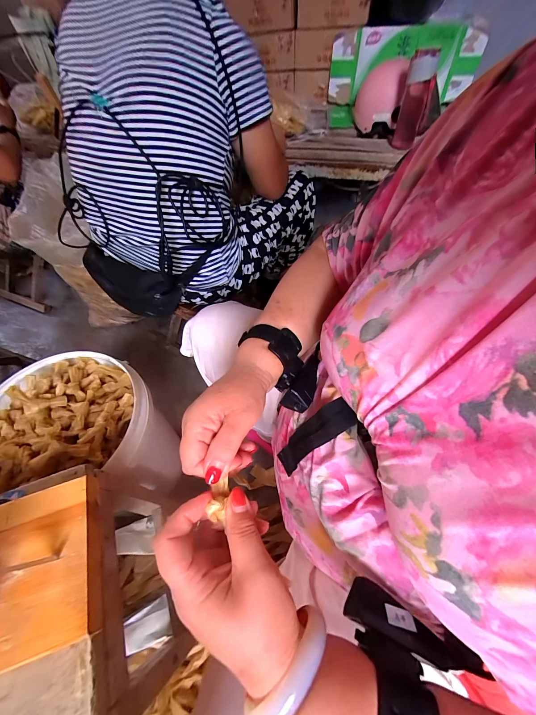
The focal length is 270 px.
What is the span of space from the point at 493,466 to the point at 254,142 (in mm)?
707

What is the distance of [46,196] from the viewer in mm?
700

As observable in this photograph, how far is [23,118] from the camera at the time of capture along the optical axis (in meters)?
1.072

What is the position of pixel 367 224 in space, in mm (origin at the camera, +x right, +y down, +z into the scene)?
(97, -130, 268)

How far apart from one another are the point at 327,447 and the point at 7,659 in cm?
33.1

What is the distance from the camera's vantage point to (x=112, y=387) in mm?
539

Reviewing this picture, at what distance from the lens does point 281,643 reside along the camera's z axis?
0.554ft

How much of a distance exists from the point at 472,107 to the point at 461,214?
0.229 feet

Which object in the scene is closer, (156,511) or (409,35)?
(156,511)

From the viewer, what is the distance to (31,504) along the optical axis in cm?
29.7

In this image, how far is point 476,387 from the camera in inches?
6.21

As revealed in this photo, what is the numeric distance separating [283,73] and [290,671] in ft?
5.786

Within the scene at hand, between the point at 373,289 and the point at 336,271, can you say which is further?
the point at 336,271

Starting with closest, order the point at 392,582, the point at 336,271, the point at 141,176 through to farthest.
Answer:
the point at 392,582, the point at 336,271, the point at 141,176

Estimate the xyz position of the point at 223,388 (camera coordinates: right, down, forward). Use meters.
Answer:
(-0.040, 0.027, 0.246)

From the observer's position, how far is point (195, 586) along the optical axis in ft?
0.574

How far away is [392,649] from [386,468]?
13.8cm

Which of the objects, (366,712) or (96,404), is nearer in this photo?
(366,712)

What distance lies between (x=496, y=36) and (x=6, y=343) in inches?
83.71

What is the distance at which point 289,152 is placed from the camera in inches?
38.69

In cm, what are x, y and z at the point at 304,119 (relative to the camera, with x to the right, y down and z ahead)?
(14.2, -92.5, 106.9)

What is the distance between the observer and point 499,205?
0.160 metres

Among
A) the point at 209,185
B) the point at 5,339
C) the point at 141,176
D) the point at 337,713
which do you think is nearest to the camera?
the point at 337,713
